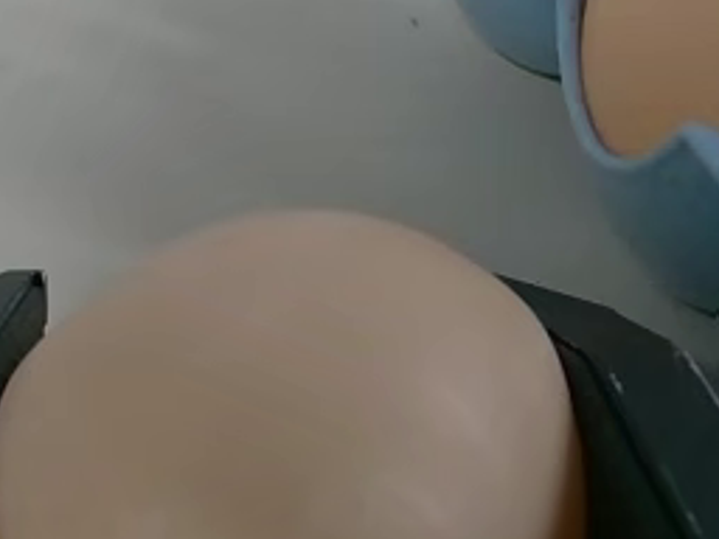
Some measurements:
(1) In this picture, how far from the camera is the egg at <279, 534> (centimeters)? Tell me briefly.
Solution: Looking through the camera, the egg at <279, 534> is about 6.4 cm away.
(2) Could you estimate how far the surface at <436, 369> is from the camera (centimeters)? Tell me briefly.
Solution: The surface at <436, 369> has a depth from the camera of 7.1 cm.
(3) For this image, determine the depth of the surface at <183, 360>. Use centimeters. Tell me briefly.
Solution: Seen from the camera, the surface at <183, 360> lies at a depth of 6.9 cm.
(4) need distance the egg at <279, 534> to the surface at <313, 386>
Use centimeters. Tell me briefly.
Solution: The Euclidean distance from the egg at <279, 534> to the surface at <313, 386> measures 0.9 cm.
